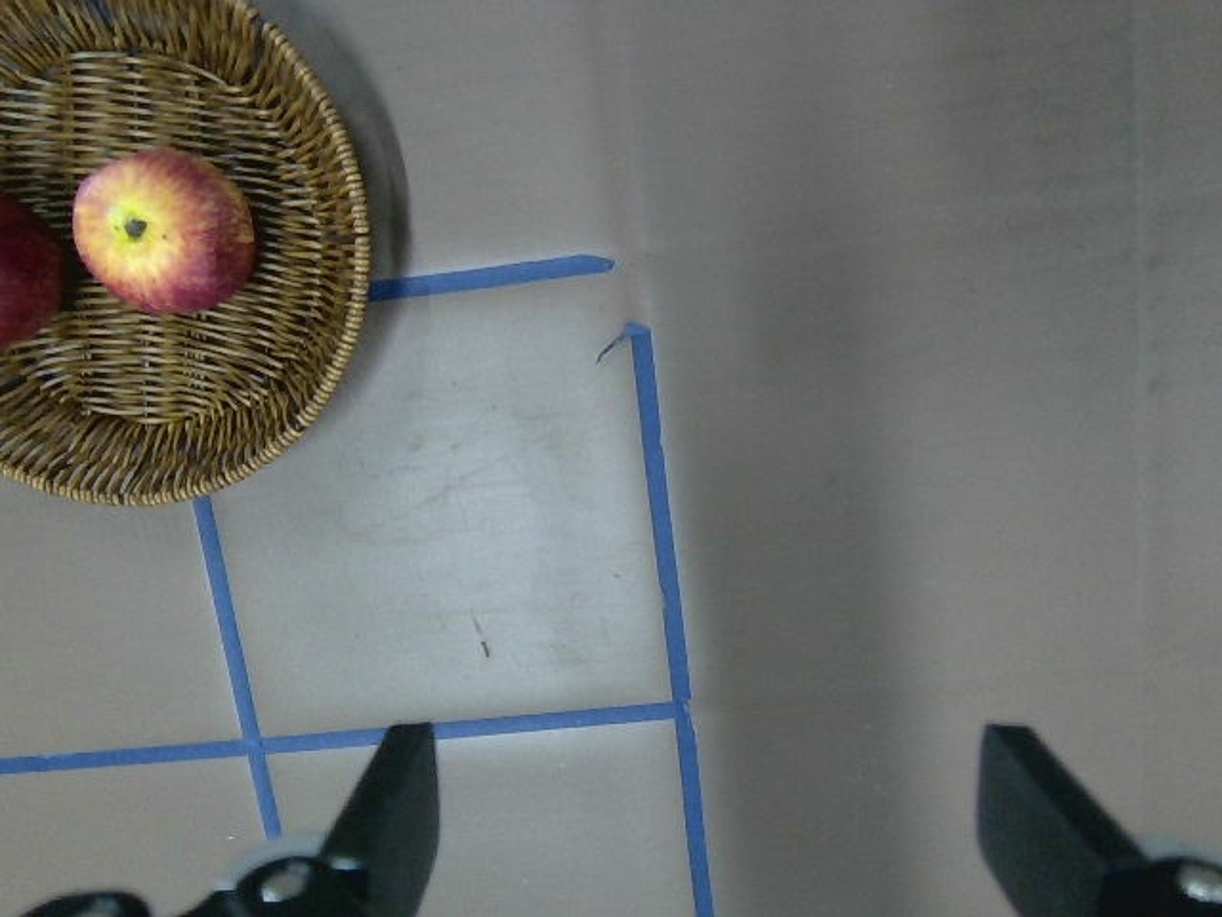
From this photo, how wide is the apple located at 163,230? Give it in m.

roughly 0.067m

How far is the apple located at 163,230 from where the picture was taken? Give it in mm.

roughly 347mm

